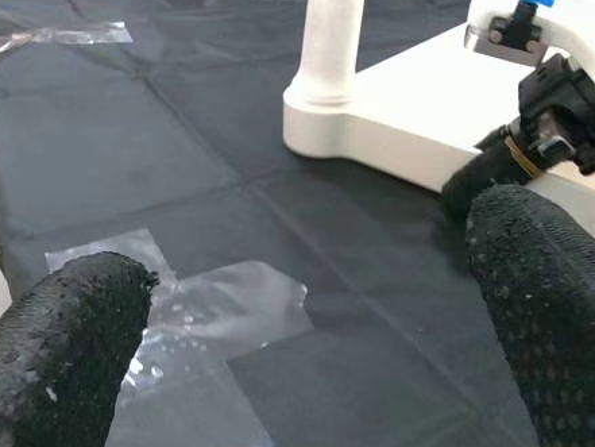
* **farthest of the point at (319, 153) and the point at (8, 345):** The point at (319, 153).
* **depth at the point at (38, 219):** 30 cm.
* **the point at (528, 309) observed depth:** 8 cm.
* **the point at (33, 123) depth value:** 40 cm.
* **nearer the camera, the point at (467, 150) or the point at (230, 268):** The point at (230, 268).
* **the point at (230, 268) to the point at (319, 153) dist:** 13 cm.
